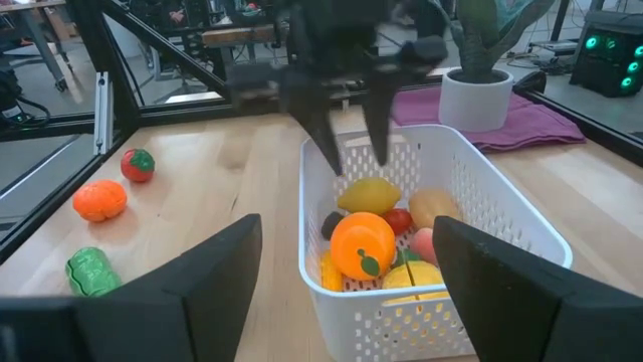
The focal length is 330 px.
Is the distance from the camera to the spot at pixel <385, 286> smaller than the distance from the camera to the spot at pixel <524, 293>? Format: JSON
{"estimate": false}
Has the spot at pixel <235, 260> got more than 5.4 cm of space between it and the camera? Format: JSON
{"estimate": true}
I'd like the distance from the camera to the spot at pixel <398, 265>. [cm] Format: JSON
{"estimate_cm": 25.4}
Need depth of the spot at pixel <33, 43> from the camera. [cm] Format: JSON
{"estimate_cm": 334.1}
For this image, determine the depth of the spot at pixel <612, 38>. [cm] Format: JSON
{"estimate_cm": 264.4}
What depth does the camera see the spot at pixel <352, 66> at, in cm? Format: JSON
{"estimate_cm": 28.1}
